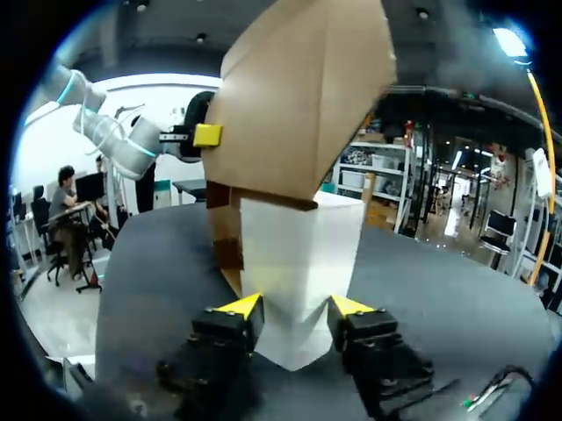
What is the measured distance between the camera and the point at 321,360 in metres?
0.133

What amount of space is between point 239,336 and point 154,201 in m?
2.748

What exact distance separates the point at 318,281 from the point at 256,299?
40mm

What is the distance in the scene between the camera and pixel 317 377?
11.5cm

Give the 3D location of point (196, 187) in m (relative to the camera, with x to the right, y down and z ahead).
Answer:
(-0.783, -0.303, 1.310)

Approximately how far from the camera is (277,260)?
9.4 cm

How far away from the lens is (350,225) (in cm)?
9.5

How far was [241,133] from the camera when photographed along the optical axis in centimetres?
12.5

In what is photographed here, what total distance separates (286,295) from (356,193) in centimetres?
310.3

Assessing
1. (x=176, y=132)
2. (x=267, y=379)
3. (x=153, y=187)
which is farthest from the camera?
(x=153, y=187)

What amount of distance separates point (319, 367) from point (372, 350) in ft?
0.337

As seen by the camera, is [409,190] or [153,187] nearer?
[153,187]

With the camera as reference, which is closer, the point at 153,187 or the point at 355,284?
the point at 355,284

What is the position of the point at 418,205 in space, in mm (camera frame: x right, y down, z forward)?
(1813, -281, 2230)

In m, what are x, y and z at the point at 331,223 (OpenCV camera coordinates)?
(0.018, -0.001, 0.085)

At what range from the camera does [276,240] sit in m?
0.093

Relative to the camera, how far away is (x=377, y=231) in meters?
0.517

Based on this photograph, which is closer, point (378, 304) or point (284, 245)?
point (284, 245)

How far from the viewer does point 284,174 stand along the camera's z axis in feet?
0.297

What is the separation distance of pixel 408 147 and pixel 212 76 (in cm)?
312.2

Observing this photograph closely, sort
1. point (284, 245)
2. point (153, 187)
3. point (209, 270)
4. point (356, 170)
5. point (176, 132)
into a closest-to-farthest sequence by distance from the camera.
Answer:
point (284, 245) → point (176, 132) → point (209, 270) → point (153, 187) → point (356, 170)

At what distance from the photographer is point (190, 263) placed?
0.897ft

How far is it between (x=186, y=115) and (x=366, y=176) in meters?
2.577
